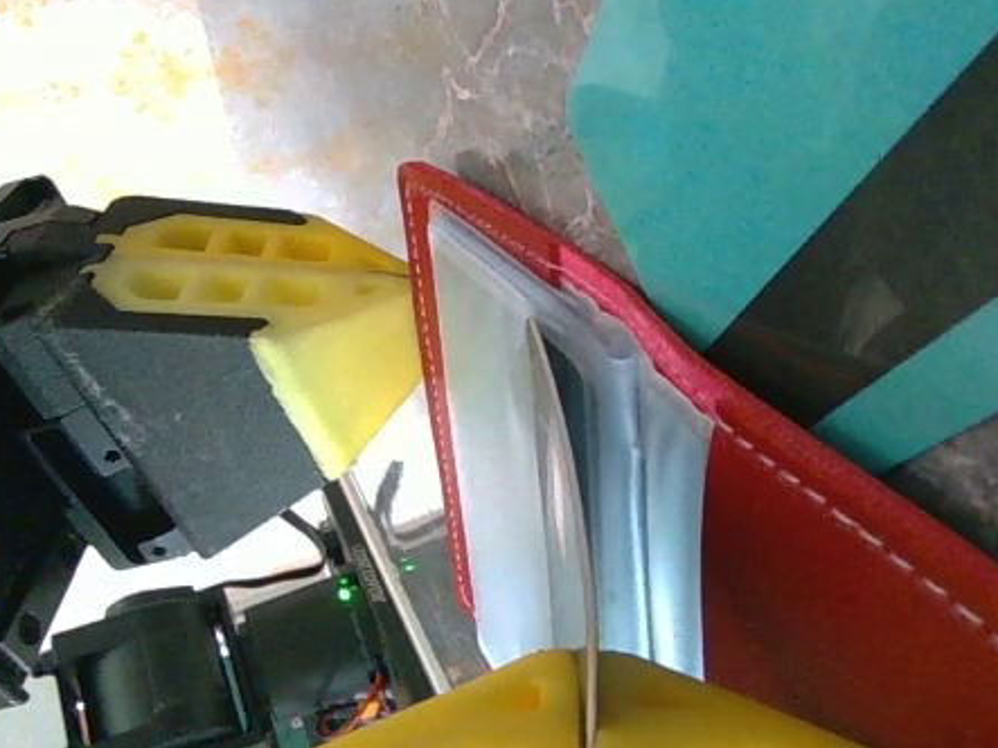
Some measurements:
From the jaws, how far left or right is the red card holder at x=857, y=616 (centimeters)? Right 2.2 centimeters.
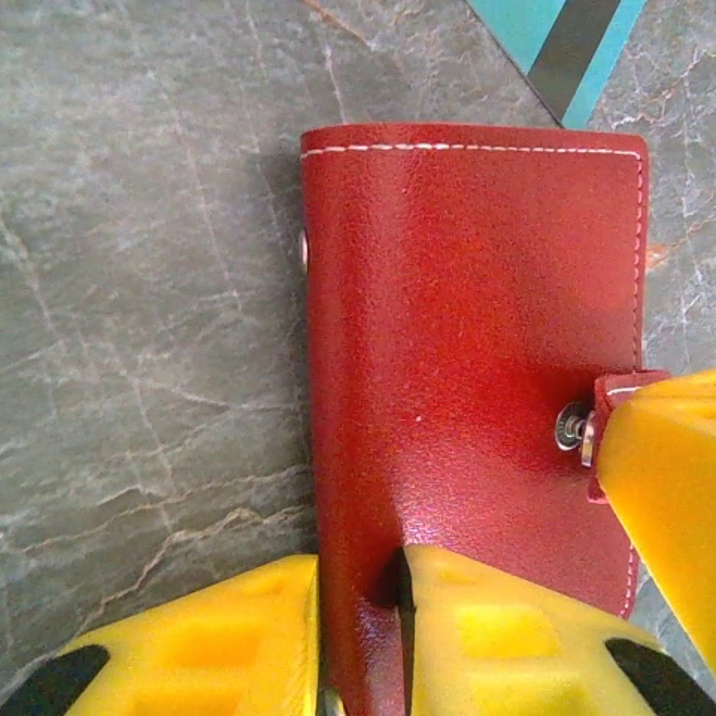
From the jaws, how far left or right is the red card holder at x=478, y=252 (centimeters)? Right 1.7 centimeters.
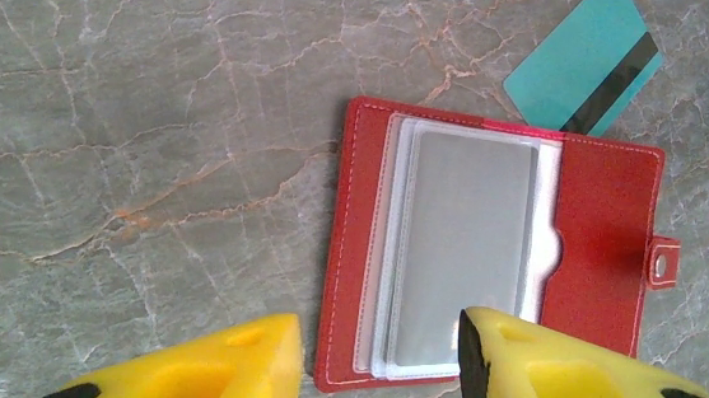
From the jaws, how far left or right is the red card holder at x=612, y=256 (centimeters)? Right 10.6 centimeters.
